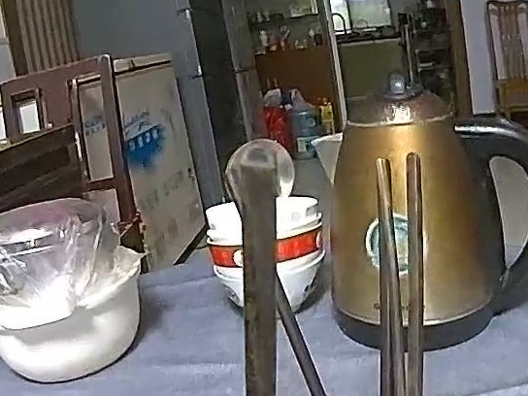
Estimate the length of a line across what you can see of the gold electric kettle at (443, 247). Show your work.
Real span ≈ 20.5 cm
Edges: (438, 347), (450, 109)
Span in the image = √((450 - 438)² + (347 - 109)²) = 238 px
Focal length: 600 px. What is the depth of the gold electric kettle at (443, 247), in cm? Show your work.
Depth = focal length · real span / span in the image = 600 · 20.5 / 238 = 51.7 cm
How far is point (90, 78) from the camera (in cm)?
160.1
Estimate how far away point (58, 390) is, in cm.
54.9
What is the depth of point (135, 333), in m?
0.603
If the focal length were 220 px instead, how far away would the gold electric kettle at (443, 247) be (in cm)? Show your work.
Depth = focal length · real span / span in the image = 220 · 20.5 / 238 = 18.9 cm
